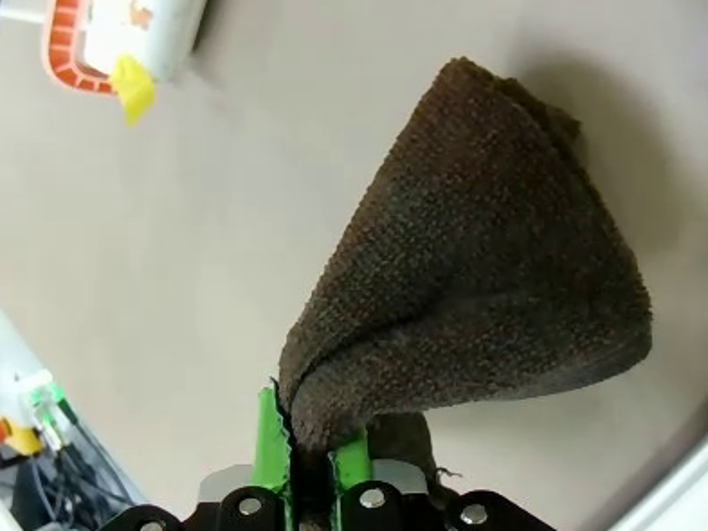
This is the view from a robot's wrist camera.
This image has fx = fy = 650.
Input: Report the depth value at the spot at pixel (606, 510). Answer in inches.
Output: about 9.6 in
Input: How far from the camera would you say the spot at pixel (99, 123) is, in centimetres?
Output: about 37.5 cm
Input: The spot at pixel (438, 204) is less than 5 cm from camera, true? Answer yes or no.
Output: no
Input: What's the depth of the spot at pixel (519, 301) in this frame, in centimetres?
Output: about 12.7 cm
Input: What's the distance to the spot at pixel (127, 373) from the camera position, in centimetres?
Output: about 42.6 cm
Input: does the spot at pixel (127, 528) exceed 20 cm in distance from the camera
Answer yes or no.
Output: no
